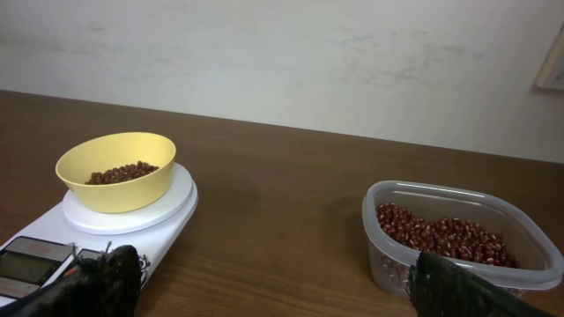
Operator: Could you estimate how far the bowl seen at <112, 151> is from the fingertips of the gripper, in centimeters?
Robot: 34.3 cm from the fingertips.
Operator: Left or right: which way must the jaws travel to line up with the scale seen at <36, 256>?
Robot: Left.
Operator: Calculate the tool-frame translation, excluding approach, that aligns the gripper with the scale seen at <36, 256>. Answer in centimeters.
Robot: You'd move 23.4 cm to the left and 12.8 cm down.
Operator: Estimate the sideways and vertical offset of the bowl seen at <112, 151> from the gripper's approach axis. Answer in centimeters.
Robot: The in-plane displacement from the gripper axis to the bowl seen at <112, 151> amounts to 21.4 cm to the left and 7.1 cm down.
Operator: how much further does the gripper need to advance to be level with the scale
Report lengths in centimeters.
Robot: Still 13.4 cm.
